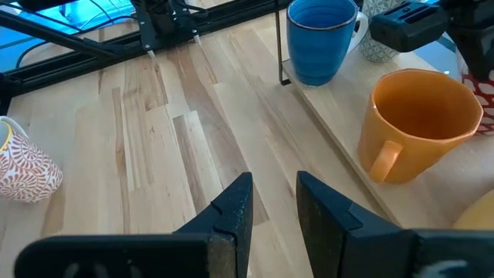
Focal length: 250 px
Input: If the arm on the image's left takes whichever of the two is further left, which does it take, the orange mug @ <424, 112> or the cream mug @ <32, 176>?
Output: the cream mug
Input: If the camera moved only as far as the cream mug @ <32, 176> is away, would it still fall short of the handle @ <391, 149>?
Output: no
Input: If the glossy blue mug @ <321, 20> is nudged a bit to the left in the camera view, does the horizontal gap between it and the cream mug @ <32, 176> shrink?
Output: yes
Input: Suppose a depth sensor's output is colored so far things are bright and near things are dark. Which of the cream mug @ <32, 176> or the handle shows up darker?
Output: the handle
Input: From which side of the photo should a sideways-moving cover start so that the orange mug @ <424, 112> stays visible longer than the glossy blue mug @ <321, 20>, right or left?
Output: left
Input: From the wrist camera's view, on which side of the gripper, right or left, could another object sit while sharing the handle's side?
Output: right
